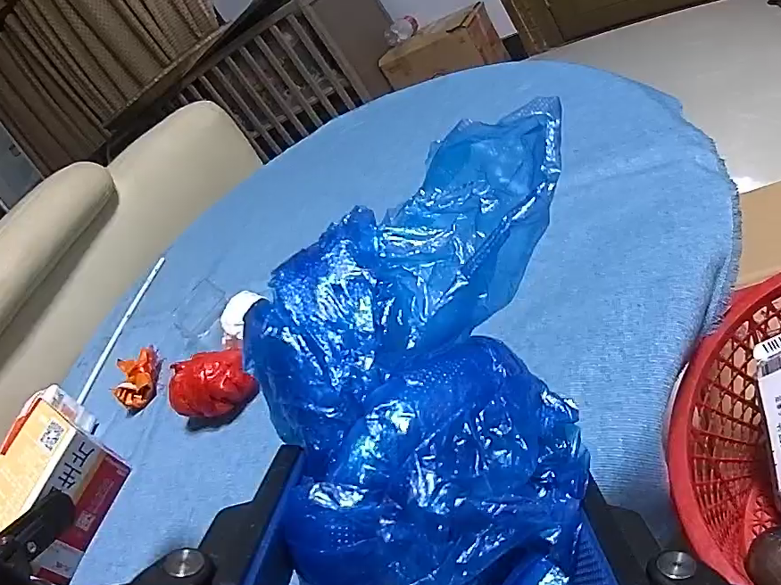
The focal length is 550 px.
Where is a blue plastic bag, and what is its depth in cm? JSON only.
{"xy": [434, 514], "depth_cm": 9.6}
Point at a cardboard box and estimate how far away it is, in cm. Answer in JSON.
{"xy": [46, 454], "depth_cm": 19.8}
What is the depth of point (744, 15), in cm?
177.4
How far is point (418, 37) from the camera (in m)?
2.28
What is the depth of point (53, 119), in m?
3.30
